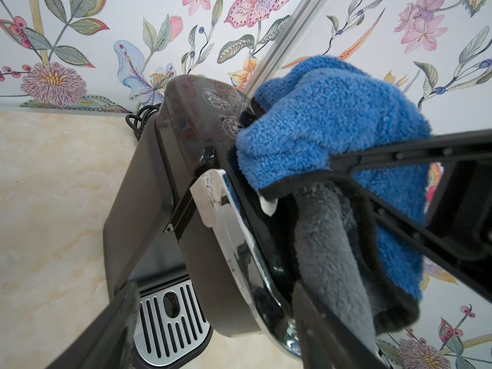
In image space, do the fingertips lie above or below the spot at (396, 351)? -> above
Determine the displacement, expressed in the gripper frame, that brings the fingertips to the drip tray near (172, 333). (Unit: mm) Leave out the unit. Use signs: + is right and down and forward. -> -53, 185, 84
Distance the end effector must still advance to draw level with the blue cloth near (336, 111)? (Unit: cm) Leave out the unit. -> 3.7
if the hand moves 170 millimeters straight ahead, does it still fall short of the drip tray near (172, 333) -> nope
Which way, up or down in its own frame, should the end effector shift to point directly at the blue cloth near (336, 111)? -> up
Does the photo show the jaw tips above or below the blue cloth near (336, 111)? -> below
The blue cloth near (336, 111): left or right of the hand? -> right
